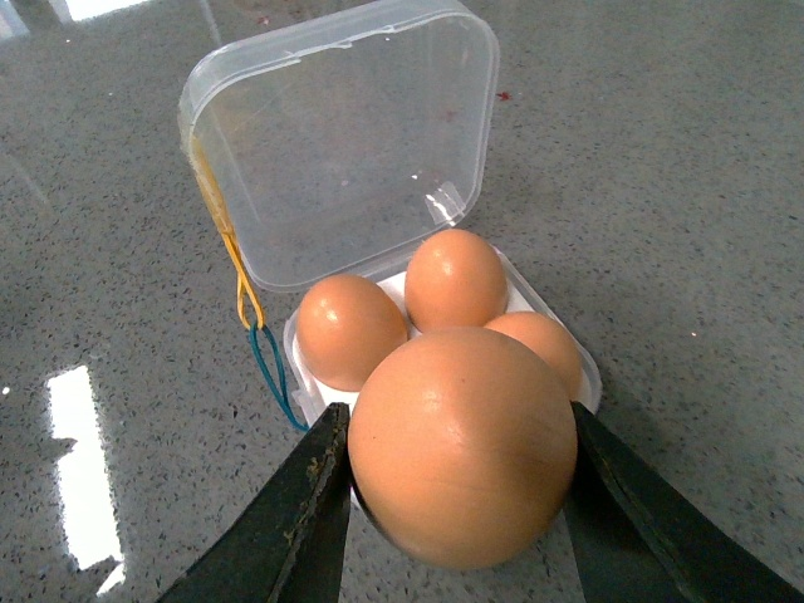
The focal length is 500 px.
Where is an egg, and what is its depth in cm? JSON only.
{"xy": [465, 442], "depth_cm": 7.6}
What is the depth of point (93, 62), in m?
0.46
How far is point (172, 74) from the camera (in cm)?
42.8
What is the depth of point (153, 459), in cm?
21.0
